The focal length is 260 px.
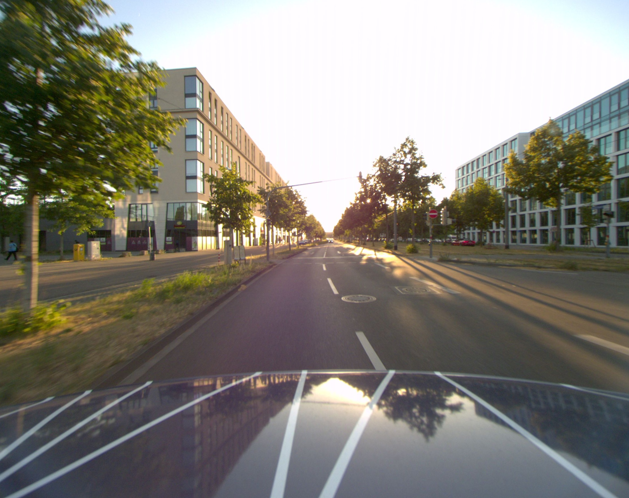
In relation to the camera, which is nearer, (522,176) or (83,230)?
(83,230)

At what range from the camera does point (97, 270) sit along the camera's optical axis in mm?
15139

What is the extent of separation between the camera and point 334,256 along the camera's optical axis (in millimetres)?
23216

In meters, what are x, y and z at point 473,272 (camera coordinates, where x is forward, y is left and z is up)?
(11.37, -6.76, -1.00)

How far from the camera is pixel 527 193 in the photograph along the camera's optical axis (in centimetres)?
2153

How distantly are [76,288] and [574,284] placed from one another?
17.6m

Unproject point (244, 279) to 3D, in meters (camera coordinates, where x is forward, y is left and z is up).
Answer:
(10.16, 2.81, -1.18)

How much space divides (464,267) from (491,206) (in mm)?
23108

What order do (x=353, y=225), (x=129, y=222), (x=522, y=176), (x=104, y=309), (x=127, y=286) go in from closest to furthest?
(x=104, y=309) → (x=127, y=286) → (x=522, y=176) → (x=129, y=222) → (x=353, y=225)

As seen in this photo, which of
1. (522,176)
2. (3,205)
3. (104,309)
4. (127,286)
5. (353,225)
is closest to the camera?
(104,309)

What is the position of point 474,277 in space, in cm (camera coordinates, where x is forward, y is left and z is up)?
(1028, -614, -107)

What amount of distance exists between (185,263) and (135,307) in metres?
14.3

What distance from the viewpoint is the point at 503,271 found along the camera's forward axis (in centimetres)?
1142

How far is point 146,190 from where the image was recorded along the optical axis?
4499 millimetres

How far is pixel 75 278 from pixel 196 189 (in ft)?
83.3

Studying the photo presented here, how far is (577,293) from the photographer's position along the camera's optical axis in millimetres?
7302

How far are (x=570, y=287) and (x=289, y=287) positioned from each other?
335 inches

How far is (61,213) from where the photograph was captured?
64.1 ft

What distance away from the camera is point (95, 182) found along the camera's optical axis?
358cm

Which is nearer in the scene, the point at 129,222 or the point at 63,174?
the point at 63,174

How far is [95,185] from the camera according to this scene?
11.8 ft

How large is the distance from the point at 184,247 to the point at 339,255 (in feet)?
75.6

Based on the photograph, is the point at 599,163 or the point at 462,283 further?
the point at 599,163
